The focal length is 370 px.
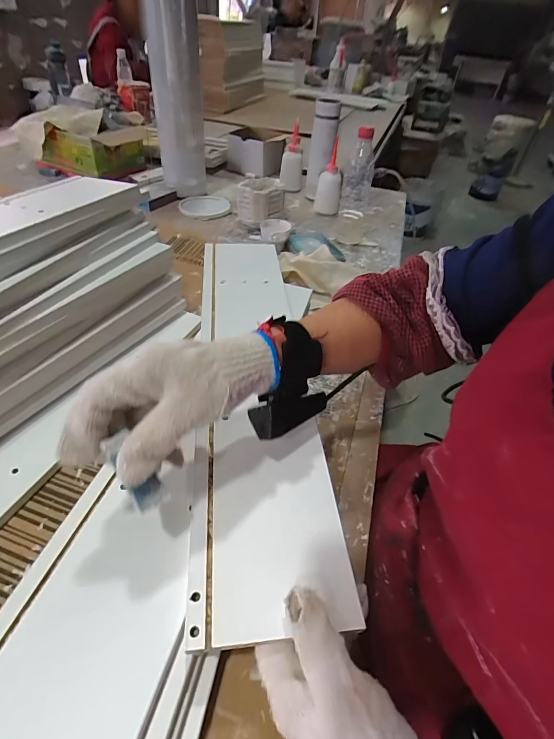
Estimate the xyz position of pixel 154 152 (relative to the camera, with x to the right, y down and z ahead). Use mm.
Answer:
(-368, -650, 1100)

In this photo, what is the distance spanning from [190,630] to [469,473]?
0.202 meters

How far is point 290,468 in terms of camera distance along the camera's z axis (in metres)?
0.332

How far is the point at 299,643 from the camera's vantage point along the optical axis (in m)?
0.223

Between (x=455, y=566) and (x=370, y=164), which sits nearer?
(x=455, y=566)

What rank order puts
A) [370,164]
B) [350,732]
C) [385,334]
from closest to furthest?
[350,732]
[385,334]
[370,164]

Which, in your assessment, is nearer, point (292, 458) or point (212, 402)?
point (212, 402)

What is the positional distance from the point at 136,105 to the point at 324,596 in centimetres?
178.5

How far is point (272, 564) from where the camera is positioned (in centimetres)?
27.6

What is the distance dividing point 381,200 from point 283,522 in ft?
3.300

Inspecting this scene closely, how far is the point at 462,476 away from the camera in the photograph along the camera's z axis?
0.654 ft

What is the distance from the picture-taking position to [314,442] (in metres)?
0.351

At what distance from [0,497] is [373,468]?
15.13 inches

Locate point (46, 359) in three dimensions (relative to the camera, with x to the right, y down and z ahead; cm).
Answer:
(-25.5, -1.1, 40.6)

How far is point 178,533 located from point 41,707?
119 mm

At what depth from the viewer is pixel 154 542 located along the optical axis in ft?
0.941

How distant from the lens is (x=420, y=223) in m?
2.535

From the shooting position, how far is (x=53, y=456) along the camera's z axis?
392mm

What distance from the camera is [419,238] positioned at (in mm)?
2633

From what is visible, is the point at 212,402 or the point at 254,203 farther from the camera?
the point at 254,203

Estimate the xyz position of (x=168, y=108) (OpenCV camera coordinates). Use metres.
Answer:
(-0.244, -0.586, 0.826)

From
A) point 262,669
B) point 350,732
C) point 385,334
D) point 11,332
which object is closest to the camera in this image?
point 350,732

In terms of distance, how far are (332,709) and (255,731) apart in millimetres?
96
